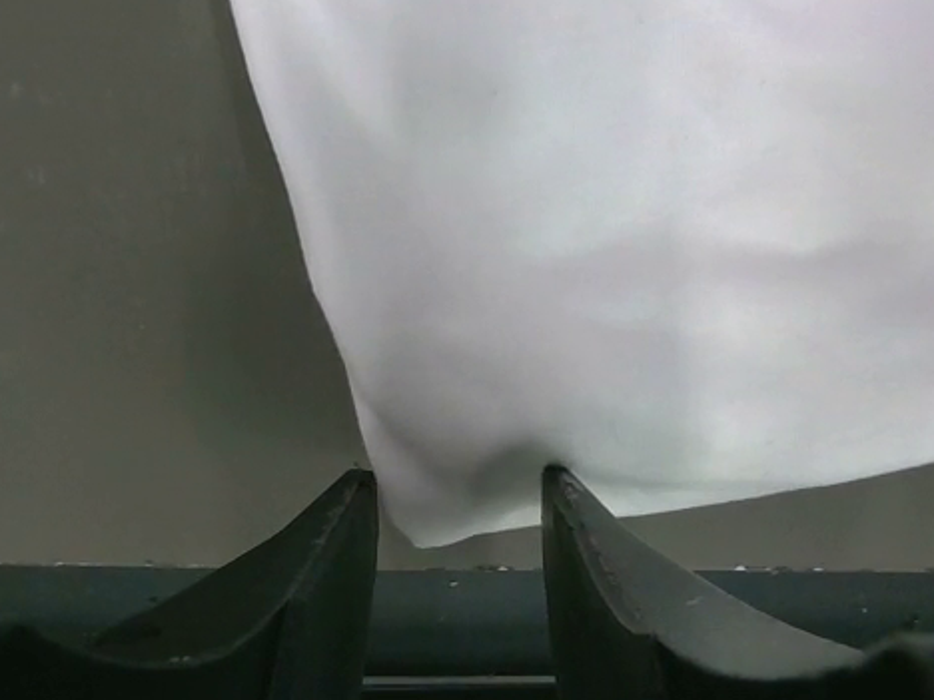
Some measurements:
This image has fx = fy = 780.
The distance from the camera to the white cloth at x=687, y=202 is 5.7 inches.
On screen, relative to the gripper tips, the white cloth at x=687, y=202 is higher.
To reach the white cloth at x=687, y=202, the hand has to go right.
